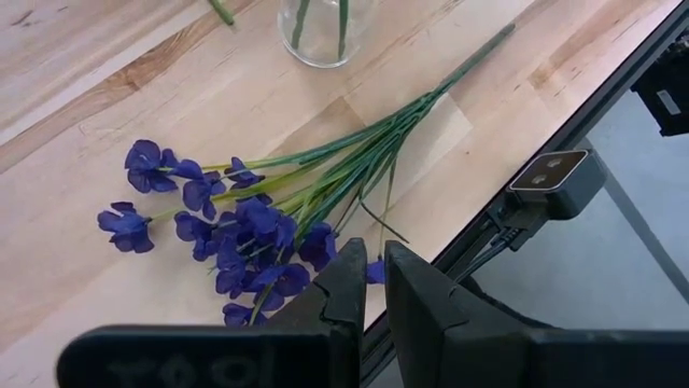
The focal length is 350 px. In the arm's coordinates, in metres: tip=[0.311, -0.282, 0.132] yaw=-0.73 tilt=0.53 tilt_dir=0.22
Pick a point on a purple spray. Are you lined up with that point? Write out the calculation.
Purple spray: at (242, 231)
Going straight down, the gripper lands at: (312, 242)
Offset right in the image ≈ -0.039 m
Offset up in the image ≈ 0.007 m
Image right, in the arm's axes = (cos(yaw), sin(yaw)) = (cos(-0.73), sin(-0.73)) = (0.745, -0.667)
Image up, in the arm's axes = (-sin(yaw), cos(yaw)) = (0.667, 0.745)
Move = offset right * image right + offset up * image up = -0.039 * (0.745, -0.667) + 0.007 * (0.667, 0.745) = (-0.024, 0.031) m
New position = tip + move = (0.311, -0.282) + (-0.024, 0.031) = (0.287, -0.251) m
Length of the move = sqrt((-0.024)^2 + 0.031^2) = 0.039 m
Lined up (within 0.02 m)? 0.039 >= 0.02, so no
